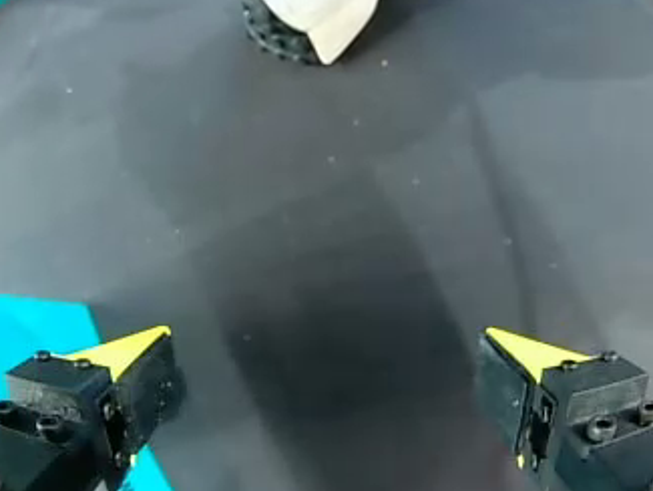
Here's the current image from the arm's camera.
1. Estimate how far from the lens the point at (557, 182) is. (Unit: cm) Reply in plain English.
Along the camera's viewing axis, the point at (557, 182) is 30.3 cm out.
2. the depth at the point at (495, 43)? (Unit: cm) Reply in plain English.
The image puts the point at (495, 43) at a depth of 32.2 cm.
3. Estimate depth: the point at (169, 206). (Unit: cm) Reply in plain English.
The estimated depth of the point at (169, 206) from the camera is 31.2 cm.
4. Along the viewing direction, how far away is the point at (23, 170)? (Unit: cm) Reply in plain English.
The point at (23, 170) sits 32.3 cm from the camera.
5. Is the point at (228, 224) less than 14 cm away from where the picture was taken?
no
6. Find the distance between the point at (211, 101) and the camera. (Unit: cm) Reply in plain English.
The distance from the camera to the point at (211, 101) is 32.3 cm.
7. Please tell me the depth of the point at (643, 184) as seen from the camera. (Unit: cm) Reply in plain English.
Measured from the camera, the point at (643, 184) is 29.8 cm away.
